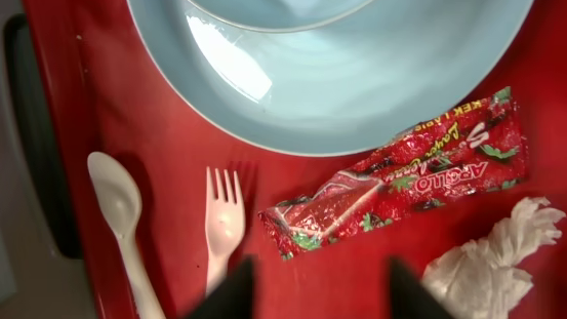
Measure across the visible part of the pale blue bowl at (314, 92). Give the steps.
Real span ≈ 15.9 cm
Edges: (154, 60), (497, 60)
Apparent span = 497 - 154 = 343 px
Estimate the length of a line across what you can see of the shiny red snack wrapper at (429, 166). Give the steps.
Real span ≈ 13.9 cm
Edges: (266, 227), (520, 133)
Apparent span = √((520 - 266)² + (227 - 133)²) = 271 px
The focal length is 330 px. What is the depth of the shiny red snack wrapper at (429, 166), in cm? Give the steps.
Depth = focal length × real span / apparent span = 330 × 13.9 / 271 = 16.9 cm
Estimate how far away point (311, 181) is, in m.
0.183
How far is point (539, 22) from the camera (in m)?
0.145
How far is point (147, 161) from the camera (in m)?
0.203
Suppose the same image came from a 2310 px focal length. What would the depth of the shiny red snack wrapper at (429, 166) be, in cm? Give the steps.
Depth = focal length × real span / apparent span = 2310 × 13.9 / 271 = 118.5 cm
